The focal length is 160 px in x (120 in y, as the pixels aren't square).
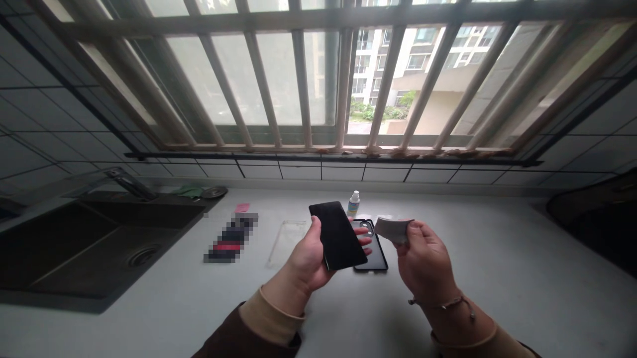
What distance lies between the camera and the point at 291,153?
53.4 cm

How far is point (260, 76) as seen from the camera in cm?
39.2

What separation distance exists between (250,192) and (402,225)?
1.829 feet

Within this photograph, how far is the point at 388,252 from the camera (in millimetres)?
388

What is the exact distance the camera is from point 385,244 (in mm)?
410

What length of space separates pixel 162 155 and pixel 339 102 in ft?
2.199

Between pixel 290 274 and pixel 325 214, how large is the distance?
144mm

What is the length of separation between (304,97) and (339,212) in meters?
0.393

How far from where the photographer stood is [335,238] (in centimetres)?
29.7

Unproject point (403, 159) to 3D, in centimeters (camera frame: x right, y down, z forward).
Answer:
(26.0, -8.9, 51.5)

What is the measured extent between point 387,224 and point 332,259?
13.1cm

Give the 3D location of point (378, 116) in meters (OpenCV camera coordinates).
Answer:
(0.150, -0.231, 0.436)

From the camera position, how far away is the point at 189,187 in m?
0.606

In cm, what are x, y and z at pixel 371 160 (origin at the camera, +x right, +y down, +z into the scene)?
(15.9, -8.6, 52.9)

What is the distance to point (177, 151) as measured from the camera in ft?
1.864

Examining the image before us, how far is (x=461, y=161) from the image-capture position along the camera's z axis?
51.2cm

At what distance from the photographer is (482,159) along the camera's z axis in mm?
496
